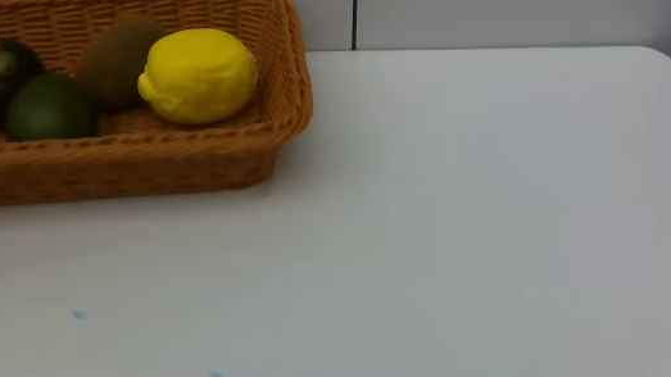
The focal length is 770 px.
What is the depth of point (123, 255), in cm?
51.1
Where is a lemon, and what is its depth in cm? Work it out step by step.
Pixel: (199, 80)
Edge pixels: (141, 75), (257, 75)
Size in pixels = 257 - 141 = 116 px
Real size: about 8.3 cm
Depth = focal length * real size / size in pixels = 770 * 8.3 / 116 = 55.1 cm
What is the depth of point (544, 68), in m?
0.656
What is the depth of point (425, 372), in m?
0.447
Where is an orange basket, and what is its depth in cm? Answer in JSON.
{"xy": [141, 154], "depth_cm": 48.1}
